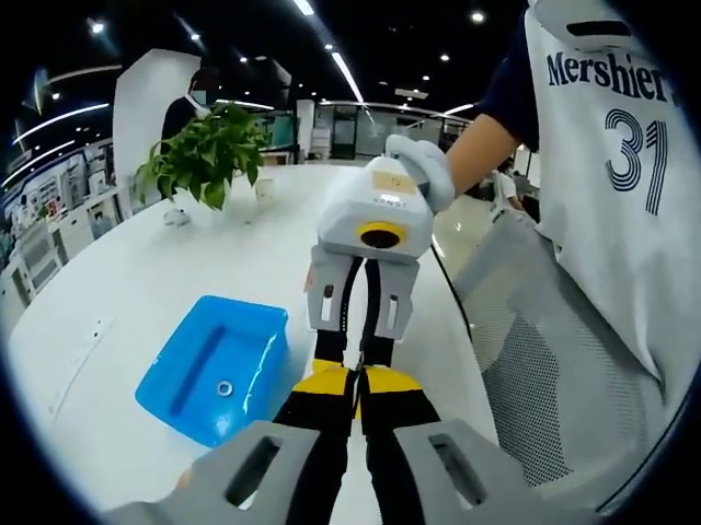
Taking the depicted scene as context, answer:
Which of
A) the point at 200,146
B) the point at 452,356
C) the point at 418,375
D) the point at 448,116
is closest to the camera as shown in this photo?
the point at 418,375

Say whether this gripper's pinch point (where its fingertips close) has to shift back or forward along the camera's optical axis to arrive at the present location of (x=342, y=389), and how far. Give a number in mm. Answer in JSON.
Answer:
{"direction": "back", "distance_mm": 28}

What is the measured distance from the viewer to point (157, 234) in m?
0.50

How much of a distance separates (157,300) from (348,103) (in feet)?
22.22

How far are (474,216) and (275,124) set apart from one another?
3.33 metres

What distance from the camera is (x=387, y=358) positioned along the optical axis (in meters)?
0.16

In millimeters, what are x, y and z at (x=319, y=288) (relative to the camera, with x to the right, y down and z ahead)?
(-26, 18, 170)

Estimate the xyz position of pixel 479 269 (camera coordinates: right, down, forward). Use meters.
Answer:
(0.214, 0.010, 0.358)

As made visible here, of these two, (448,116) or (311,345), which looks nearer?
(311,345)

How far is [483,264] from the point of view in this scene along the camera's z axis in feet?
1.15

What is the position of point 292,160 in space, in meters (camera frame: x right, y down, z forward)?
(-0.509, -0.852, 1.723)

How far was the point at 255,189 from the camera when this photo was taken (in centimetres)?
67.9

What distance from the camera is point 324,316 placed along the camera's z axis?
164 millimetres

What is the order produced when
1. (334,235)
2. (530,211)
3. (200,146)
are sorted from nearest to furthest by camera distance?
(334,235), (200,146), (530,211)

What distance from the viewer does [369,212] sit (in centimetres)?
12.1

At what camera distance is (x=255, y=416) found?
0.16 meters

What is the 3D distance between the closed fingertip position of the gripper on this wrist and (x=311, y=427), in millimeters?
60

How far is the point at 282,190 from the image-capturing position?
0.90 metres

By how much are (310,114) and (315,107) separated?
0.26m

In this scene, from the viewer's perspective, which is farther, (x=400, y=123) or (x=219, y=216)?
(x=400, y=123)

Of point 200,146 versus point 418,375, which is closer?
point 418,375

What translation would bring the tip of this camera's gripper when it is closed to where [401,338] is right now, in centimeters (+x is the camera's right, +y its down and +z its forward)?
(3.1, -0.3, 4.8)

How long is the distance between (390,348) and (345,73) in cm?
542.2

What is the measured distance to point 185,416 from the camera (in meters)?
0.15

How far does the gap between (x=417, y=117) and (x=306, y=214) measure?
252.52 inches

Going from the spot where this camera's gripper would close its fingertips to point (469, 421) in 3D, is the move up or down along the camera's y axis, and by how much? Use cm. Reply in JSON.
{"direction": "down", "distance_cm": 10.9}

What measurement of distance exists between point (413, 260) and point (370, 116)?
22.139 ft
